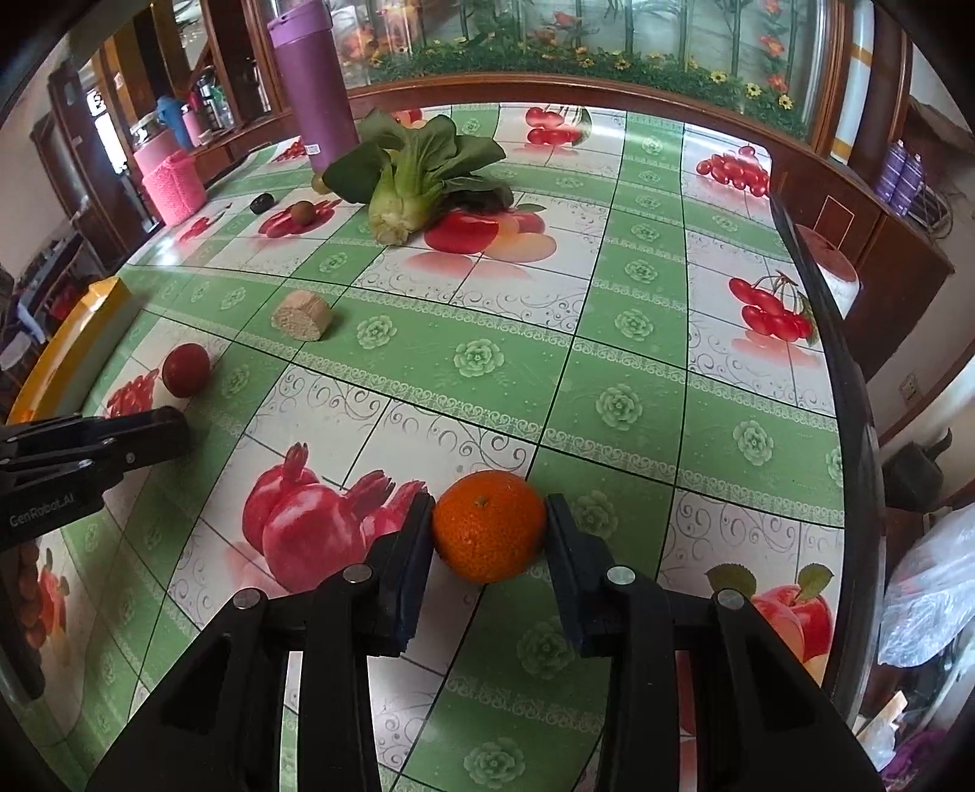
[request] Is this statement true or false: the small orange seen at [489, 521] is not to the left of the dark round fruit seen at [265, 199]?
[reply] true
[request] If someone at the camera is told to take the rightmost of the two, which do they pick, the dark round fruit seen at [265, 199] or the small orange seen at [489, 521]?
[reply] the small orange
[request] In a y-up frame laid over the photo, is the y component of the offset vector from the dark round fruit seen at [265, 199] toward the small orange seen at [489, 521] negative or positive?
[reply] negative
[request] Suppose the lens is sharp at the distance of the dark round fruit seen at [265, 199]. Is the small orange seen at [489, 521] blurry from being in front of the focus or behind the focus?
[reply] in front of the focus
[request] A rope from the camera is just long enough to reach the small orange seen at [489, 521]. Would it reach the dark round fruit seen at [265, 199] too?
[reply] no
